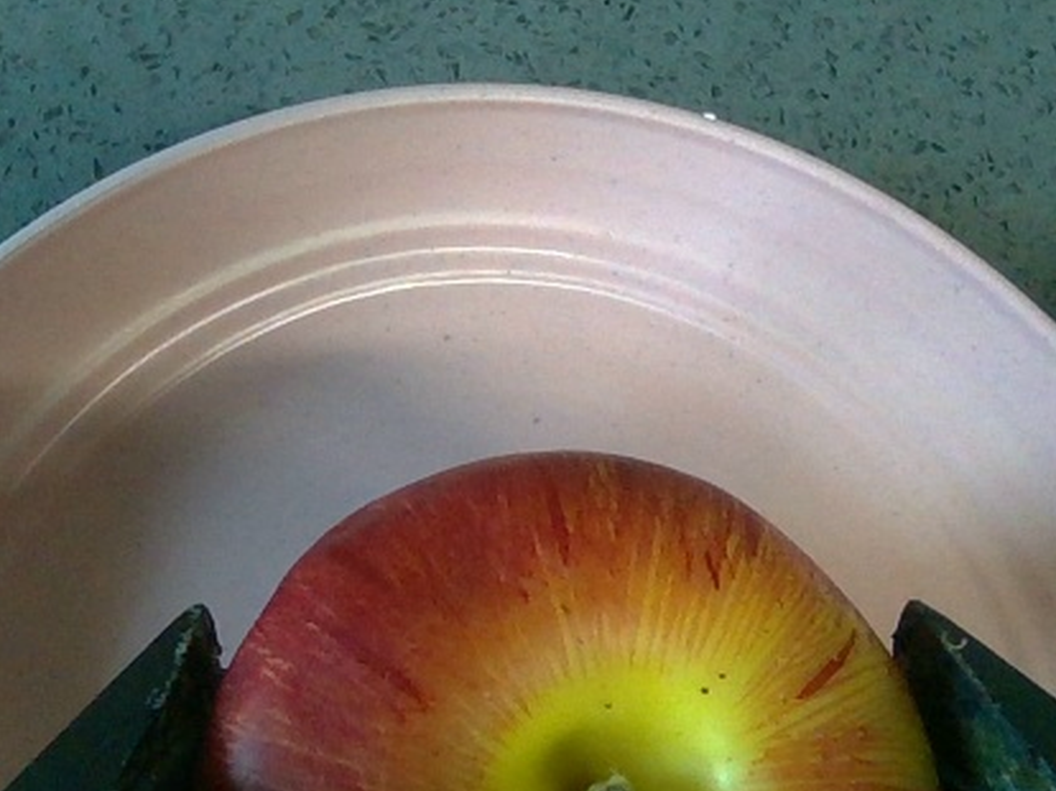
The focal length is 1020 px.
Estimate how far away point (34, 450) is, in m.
0.139
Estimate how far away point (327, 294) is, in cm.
15.5
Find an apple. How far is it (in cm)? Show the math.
Location: (575, 626)
Edges: (210, 729), (922, 729)
Apparent size = 922 - 210 = 712 px
Real size: about 5.9 cm
Depth = focal length * real size / apparent size = 1020 * 5.9 / 712 = 8.5 cm
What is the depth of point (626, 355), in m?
0.161
